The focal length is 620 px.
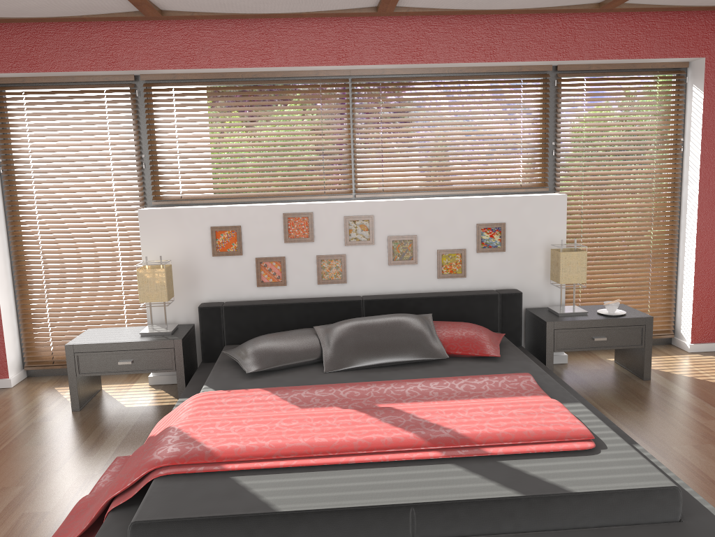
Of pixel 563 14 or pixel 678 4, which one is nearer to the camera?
pixel 678 4

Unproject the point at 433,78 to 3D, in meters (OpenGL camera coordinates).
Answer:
(0.53, 1.33, -4.35)

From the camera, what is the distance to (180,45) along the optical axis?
4.04 meters

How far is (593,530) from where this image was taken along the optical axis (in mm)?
2076

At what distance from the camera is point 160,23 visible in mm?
4013

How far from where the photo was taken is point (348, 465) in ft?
7.65

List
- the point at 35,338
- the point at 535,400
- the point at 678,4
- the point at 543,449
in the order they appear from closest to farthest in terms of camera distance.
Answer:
the point at 543,449 → the point at 535,400 → the point at 678,4 → the point at 35,338

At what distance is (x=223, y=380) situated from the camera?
11.0 feet

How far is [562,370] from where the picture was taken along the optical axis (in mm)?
4283

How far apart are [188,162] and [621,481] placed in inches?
132

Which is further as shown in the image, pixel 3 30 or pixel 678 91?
pixel 678 91

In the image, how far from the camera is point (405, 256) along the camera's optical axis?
4249 mm

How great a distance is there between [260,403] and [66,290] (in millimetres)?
2255

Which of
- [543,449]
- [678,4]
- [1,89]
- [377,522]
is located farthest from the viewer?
[1,89]

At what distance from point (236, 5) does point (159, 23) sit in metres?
0.82

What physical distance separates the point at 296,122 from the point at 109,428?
7.62 feet

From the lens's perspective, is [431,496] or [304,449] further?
[304,449]

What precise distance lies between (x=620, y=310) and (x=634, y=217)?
3.00 ft

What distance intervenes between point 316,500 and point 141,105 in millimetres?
3205

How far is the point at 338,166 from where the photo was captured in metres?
4.41

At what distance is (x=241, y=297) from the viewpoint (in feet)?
13.8

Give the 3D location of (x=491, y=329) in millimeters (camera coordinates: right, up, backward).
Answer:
(906, -412, -4172)

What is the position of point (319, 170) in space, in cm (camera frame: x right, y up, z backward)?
(-27, 69, -441)
